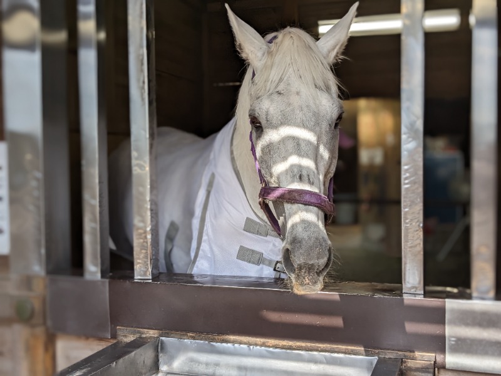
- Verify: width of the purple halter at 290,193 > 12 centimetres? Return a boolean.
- True
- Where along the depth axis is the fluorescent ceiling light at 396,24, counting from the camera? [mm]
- 4029 millimetres
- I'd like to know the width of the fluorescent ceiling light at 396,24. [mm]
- 112 millimetres
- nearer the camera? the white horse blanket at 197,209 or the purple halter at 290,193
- The purple halter
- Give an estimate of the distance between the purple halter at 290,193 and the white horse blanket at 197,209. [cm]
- 59.8 centimetres
